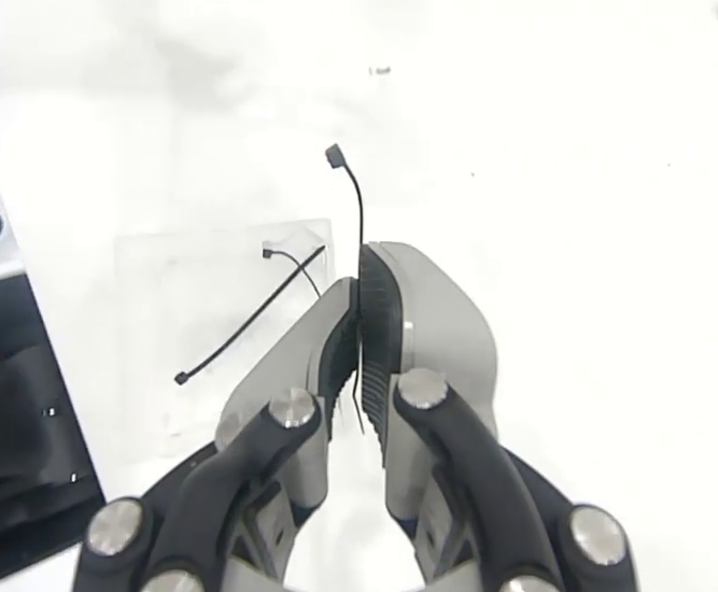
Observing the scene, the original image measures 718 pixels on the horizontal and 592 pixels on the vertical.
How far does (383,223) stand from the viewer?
0.25 metres

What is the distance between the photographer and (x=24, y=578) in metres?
0.51

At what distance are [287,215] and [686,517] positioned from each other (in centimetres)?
24.7

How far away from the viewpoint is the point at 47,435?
60.8 cm

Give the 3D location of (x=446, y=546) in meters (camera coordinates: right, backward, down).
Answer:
(0.014, -0.077, 0.039)

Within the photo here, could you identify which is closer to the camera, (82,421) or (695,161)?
(82,421)

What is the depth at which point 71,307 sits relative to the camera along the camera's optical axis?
23.7 centimetres

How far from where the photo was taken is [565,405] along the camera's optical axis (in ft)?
0.80

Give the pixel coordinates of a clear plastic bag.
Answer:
(186,259)

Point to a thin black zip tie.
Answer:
[357,200]

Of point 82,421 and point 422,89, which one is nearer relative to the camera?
point 82,421

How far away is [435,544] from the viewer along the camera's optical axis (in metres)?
0.08

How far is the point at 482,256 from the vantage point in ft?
0.83

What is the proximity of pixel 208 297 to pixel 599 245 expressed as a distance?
20.7 centimetres

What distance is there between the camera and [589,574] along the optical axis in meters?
0.07

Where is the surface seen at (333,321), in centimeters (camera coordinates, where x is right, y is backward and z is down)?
(-0.6, -10.4, 0.5)

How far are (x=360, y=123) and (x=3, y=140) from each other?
0.19 m

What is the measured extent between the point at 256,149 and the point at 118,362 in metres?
0.13

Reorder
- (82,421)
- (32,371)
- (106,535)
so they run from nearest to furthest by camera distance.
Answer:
1. (106,535)
2. (82,421)
3. (32,371)
